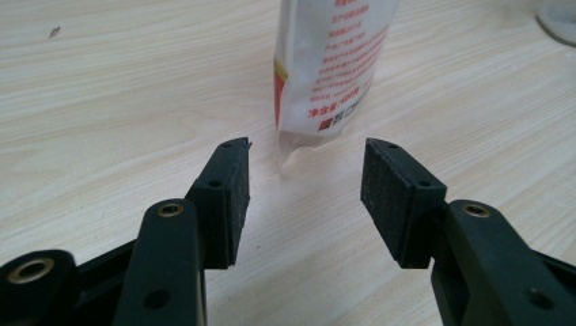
Query: Ranking pixel column 227, row 155 and pixel column 295, row 238 by distance from the camera, which comes out farther? Answer in JSON.
Result: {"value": "pixel column 295, row 238"}
Query: How much is the distance from pixel column 310, row 143 to pixel column 41, row 136 in centimetres? Answer in JSON.
Result: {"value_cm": 15.7}
Query: Camera-to-pixel column 310, row 143 range in centimetres? Answer in JSON.
Result: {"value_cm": 17.5}
Query: Quick one: pixel column 396, row 159 nearer the lens than pixel column 41, row 136? Answer in JSON.
Result: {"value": true}
Query: What's the depth to pixel column 523, row 200 in centimetres? Answer in JSON.
Result: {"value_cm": 17.5}
